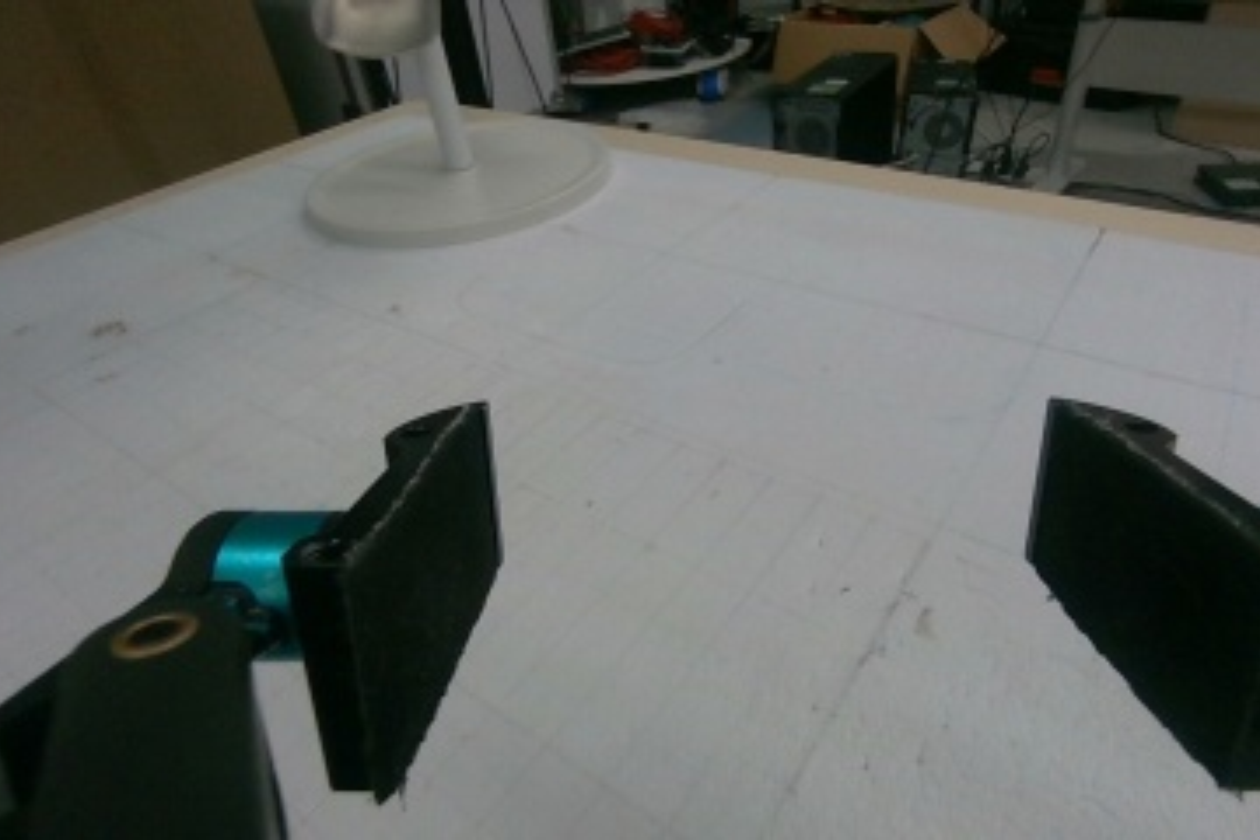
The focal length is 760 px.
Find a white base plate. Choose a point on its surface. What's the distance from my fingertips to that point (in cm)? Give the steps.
Where the fingertips would meet: pixel (745, 463), depth ≈ 11.2 cm
White base plate: pixel (390, 201), depth ≈ 49.1 cm
Ahead = object depth - fingertip depth = 49.1 - 11.2 = 37.9 cm
Right of the fingertips ≈ -20.0 cm
Down from the fingertips ≈ -14.7 cm
Distance = sqrt(ahead^2 + right^2 + down^2) = sqrt(37.9^2 + (-20.0)^2 + (-14.7)^2) = 45.3 cm
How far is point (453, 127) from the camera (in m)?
0.51
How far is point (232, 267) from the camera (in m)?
0.46
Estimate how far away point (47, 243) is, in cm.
51.0
